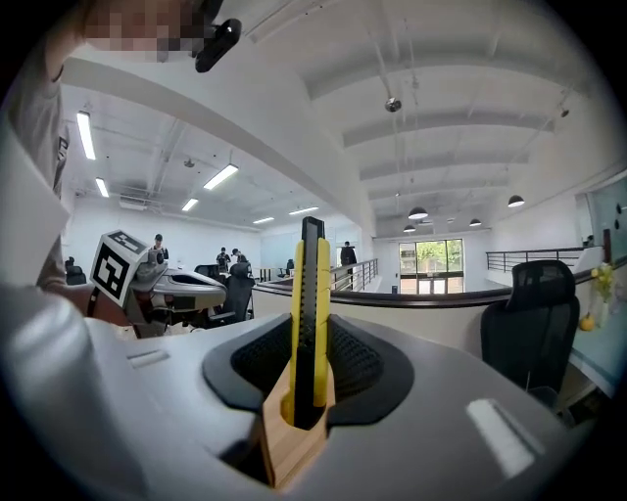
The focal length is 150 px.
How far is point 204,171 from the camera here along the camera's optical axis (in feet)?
11.150

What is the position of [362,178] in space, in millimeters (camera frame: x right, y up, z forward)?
(1480, 2056, 4086)

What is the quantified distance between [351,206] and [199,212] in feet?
19.579

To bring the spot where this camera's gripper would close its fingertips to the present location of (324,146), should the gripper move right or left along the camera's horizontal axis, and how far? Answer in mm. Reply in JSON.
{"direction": "right", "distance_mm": 197}

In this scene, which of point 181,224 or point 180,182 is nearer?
point 180,182

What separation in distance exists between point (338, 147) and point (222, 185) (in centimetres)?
391.3

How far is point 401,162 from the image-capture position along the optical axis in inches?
136.43

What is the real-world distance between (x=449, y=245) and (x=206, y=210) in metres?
11.108

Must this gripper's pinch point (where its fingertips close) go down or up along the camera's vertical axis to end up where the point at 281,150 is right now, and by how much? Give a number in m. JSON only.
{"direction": "up", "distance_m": 0.989}

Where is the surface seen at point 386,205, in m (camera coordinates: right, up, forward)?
(3.147, 1.782, 5.901)

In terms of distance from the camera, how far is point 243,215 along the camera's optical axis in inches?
267.13

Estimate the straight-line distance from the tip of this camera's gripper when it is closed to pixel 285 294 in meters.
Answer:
0.840

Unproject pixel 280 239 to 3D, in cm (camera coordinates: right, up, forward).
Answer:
(-156.9, 38.5, 701.4)

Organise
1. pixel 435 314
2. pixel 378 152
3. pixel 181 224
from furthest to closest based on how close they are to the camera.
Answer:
pixel 181 224 → pixel 378 152 → pixel 435 314

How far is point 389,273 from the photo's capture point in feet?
22.079

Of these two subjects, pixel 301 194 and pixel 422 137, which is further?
pixel 301 194

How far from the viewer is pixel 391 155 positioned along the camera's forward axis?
126.07 inches

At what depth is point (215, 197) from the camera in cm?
510.6

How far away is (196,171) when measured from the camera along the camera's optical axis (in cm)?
330.7

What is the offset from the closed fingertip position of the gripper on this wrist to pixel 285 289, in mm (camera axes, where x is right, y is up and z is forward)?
(-185, -236, 886)

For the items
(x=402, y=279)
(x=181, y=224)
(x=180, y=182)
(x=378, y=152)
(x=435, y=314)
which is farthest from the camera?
(x=402, y=279)

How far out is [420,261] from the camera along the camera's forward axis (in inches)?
244.77

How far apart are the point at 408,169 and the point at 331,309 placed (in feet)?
14.919

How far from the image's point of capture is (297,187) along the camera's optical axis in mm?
4997

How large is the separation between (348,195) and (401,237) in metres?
4.719

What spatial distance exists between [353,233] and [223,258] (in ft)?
16.752

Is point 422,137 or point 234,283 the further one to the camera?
point 422,137
